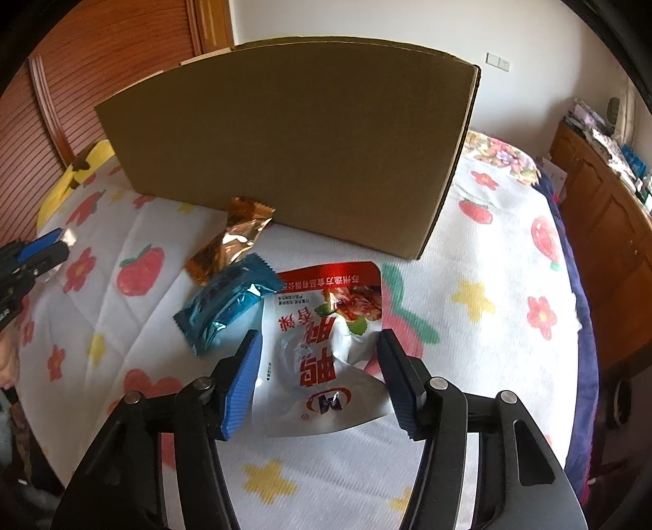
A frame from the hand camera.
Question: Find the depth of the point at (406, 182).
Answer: roughly 107 mm

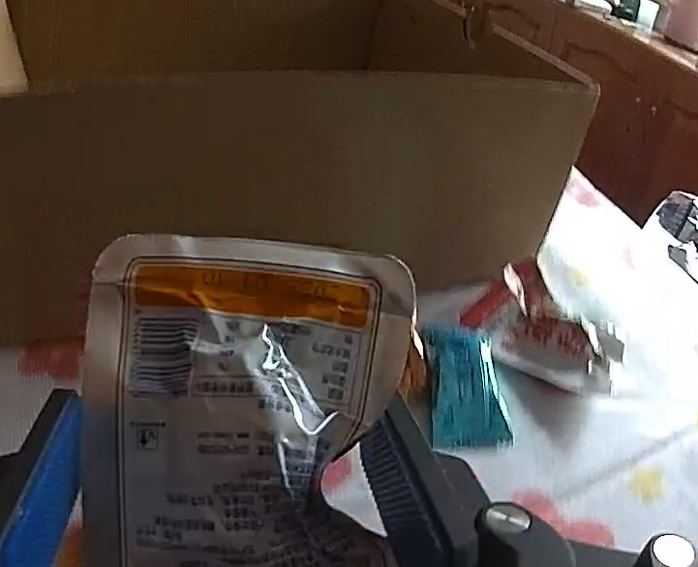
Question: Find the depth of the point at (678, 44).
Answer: roughly 1336 mm

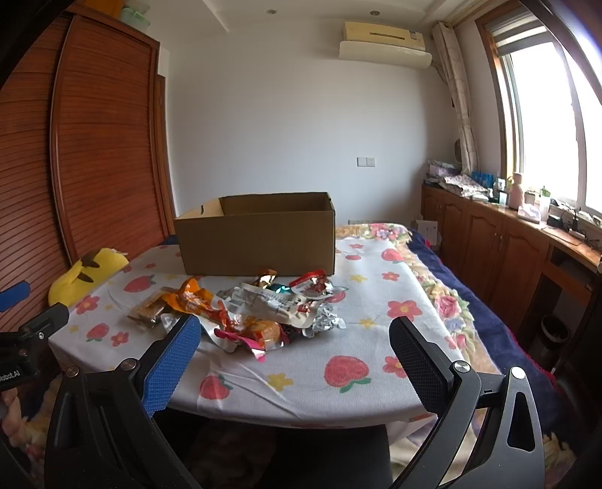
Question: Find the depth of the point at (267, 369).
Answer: roughly 218 mm

